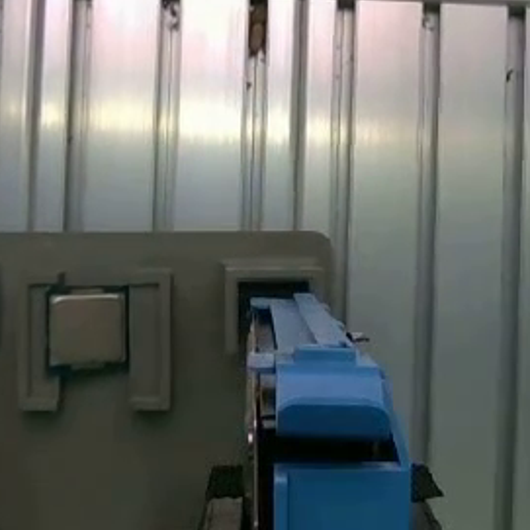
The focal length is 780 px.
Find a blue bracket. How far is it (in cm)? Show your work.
Position in the image: (339, 505)
Edge pixels: (274, 476), (409, 463)
Span in pixels = sqrt((409 - 274)**2 + (476 - 463)**2) = 136 px
Real span ~ 2.1 cm
Distance = focal length * real span / span in pixels = 780 * 2.1 / 136 = 12.0 cm
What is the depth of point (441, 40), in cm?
35.8
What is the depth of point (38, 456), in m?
0.336
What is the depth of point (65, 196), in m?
0.351
